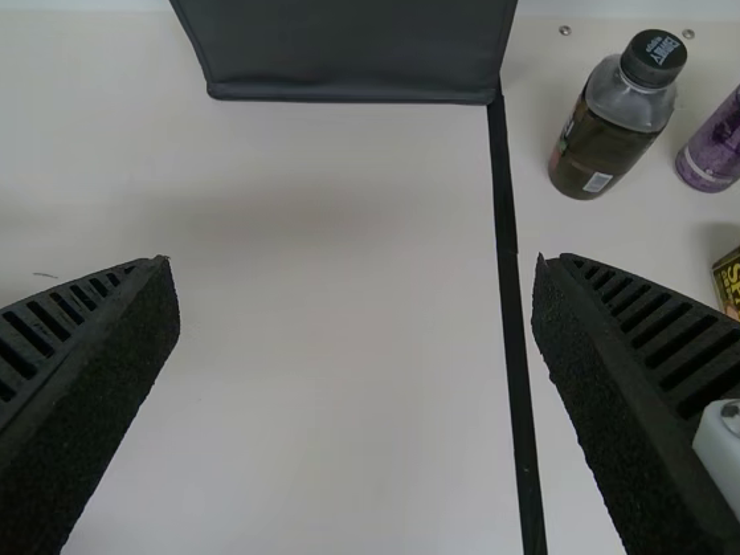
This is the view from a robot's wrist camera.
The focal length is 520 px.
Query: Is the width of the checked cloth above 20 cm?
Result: This image doesn't seem to have a checked cloth in it.
